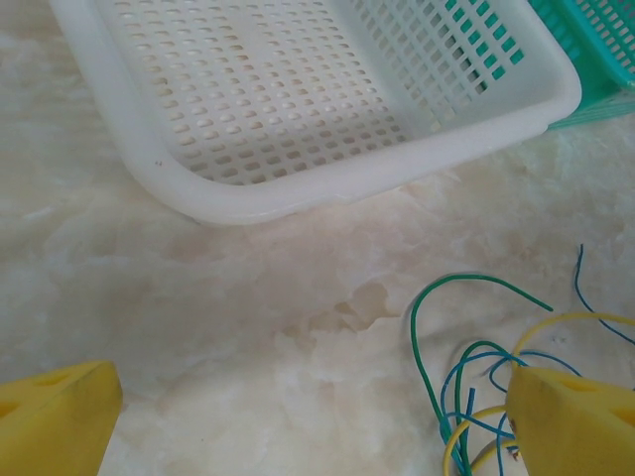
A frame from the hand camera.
<question>In the wrist image, what vertical offset does the teal basket at (593, 30) have from the end effector's pointing axis in cm?</question>
<answer>Up by 8.6 cm.</answer>
<question>depth from camera for the teal basket at (593, 30)
(Unit: cm)</question>
<answer>Roughly 26.8 cm.</answer>
<question>Figure out the three-component gripper-frame offset to the white basket at (252, 111). (Unit: cm)</question>
<answer>Left by 4.2 cm, then up by 3.5 cm, then forward by 20.9 cm.</answer>
